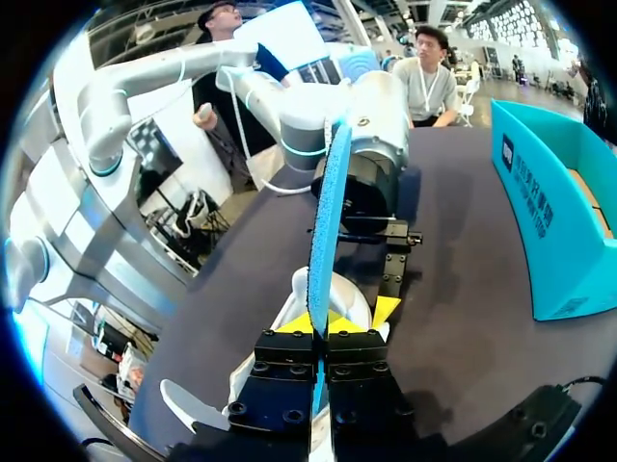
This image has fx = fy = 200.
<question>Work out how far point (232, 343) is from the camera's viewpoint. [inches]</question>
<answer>10</answer>
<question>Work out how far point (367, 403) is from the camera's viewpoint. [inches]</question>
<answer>2</answer>
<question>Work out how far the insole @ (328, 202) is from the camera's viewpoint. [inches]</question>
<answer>3</answer>
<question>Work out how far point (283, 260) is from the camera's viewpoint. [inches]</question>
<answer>14</answer>
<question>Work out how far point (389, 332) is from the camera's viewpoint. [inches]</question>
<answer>8</answer>
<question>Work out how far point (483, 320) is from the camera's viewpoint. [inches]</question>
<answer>6</answer>
